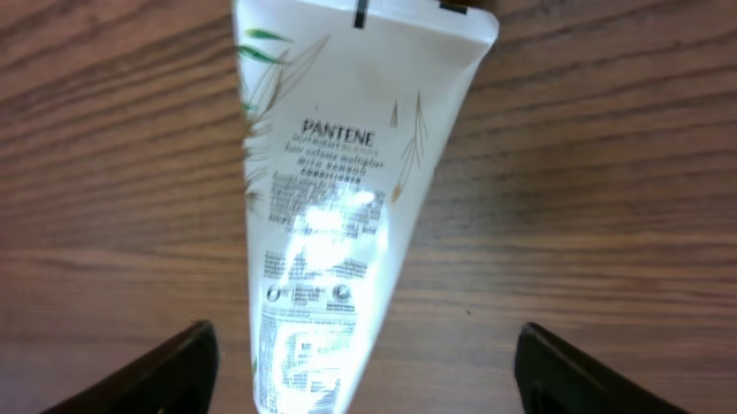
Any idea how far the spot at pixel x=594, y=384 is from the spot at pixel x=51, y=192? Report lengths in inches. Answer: 9 in
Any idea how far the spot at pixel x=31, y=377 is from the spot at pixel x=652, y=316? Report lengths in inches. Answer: 17 in
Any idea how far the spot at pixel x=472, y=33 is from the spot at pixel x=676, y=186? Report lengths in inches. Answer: 4 in
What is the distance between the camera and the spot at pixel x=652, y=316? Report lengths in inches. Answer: 6 in
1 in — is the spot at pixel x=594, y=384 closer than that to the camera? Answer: no
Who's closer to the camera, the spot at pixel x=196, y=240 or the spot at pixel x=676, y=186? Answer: the spot at pixel x=676, y=186
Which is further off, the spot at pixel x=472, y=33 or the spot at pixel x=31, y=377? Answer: the spot at pixel x=31, y=377
